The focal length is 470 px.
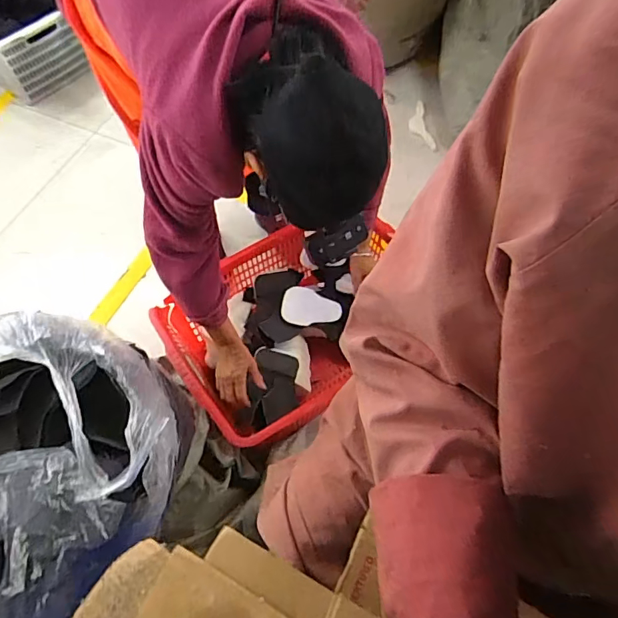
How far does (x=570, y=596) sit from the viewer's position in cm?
41.8

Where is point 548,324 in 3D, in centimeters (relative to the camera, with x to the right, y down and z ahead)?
(11.5, 0.7, 22.2)

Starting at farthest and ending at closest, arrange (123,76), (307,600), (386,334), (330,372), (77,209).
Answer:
(77,209) > (330,372) > (123,76) > (307,600) > (386,334)

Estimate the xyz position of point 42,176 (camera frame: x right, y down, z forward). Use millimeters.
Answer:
(-891, -443, 1557)

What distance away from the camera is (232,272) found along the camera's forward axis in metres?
1.109

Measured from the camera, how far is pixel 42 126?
5.183ft

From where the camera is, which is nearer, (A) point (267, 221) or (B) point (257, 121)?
(B) point (257, 121)

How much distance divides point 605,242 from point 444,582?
21.2 cm

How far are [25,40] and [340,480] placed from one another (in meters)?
1.677

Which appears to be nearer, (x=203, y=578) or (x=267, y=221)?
(x=203, y=578)

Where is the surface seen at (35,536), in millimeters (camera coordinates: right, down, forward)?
(-298, 248, 509)

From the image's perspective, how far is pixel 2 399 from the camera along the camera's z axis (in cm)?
62.2

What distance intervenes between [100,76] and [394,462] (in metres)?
0.801

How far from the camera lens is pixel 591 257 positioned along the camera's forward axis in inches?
7.86

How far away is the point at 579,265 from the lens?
203 millimetres

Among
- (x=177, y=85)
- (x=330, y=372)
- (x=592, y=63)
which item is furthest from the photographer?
(x=330, y=372)

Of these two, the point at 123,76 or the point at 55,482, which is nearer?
the point at 55,482

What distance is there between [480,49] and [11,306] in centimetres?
163.8

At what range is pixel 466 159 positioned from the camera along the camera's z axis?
24.6 cm

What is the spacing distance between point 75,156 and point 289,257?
2.903ft

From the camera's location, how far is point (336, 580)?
49.8cm

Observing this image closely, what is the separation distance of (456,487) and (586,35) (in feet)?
0.851

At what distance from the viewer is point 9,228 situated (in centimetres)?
145.8
